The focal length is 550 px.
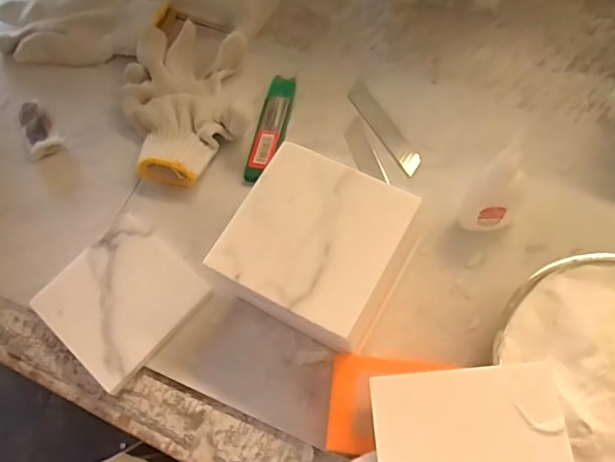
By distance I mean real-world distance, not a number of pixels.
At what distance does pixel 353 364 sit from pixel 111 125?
0.31 m

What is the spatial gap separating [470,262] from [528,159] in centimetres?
10.1

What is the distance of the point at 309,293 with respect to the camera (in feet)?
1.06

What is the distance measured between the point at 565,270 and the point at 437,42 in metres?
0.26

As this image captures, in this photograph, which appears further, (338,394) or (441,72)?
(441,72)

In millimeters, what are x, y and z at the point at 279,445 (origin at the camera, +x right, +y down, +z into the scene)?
(-19, 146, 374)

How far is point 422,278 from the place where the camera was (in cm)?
39.9

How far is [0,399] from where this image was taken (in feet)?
4.15

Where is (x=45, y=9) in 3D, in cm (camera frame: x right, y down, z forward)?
(-26.3, -22.3, 55.2)

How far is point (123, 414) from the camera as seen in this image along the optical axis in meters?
0.40

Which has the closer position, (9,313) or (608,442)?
(608,442)

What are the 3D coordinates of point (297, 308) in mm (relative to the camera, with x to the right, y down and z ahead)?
(-6, 45, 319)

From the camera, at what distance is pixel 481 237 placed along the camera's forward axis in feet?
1.34

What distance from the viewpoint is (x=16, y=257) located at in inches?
17.34

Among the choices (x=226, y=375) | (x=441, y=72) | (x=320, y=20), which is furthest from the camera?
(x=320, y=20)

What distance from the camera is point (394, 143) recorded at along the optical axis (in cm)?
45.5

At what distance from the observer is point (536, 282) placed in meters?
0.35

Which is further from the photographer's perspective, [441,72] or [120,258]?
[441,72]

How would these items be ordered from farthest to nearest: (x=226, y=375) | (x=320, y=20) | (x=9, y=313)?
1. (x=320, y=20)
2. (x=9, y=313)
3. (x=226, y=375)

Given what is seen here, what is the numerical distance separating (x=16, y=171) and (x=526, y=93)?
44.7 cm

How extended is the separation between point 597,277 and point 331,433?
0.19 metres

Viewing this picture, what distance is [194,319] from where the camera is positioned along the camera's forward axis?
1.327 feet

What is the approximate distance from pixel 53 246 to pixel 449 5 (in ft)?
1.36
